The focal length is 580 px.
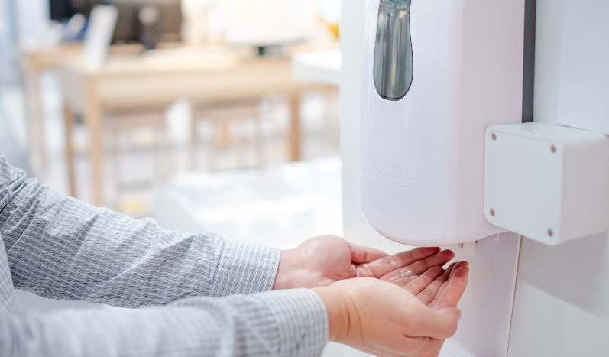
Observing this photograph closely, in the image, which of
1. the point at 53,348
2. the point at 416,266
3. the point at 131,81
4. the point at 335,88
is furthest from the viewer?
the point at 335,88

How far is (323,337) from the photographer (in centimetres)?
49

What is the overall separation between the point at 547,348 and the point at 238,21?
9.37 ft

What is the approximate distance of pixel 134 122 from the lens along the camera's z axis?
3.26 m

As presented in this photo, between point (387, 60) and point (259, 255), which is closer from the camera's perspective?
point (387, 60)

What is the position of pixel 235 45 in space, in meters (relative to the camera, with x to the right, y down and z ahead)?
(-0.38, -0.74, 3.23)

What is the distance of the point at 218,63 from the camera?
3.13 m

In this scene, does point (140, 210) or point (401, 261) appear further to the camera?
point (140, 210)

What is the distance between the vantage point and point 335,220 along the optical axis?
1177mm

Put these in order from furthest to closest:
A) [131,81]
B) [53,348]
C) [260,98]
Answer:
[260,98] > [131,81] > [53,348]

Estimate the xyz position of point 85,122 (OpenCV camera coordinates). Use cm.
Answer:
(-110, -28, 291)

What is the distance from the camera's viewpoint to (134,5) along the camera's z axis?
398 centimetres

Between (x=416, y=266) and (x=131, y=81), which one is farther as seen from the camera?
(x=131, y=81)

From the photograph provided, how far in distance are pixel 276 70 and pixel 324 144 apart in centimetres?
147

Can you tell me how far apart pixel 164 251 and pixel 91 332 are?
9.2 inches

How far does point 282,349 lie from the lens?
47 cm

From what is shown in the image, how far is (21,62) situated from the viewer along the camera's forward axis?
187 inches

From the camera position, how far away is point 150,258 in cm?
64

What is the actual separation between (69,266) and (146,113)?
2762 millimetres

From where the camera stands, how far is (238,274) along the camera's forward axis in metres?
0.65

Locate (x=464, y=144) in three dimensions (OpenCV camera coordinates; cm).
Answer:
(14, -3, 51)

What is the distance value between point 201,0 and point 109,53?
92 centimetres

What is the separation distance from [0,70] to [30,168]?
6.11 m
